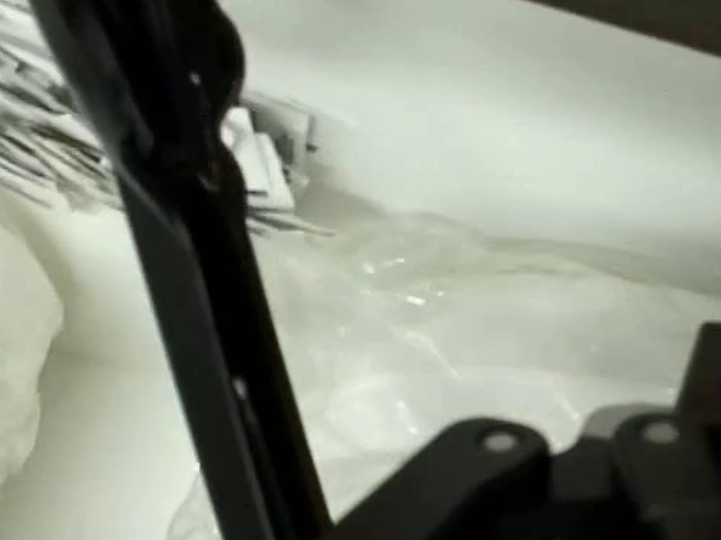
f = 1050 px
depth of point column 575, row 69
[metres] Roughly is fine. ~0.23 m
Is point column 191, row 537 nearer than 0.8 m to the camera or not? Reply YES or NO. YES
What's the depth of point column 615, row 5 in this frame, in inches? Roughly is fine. ~9 in
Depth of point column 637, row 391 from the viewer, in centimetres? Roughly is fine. ~26 cm
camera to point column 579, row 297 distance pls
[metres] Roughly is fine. ~0.28 m
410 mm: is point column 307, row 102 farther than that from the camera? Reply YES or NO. NO
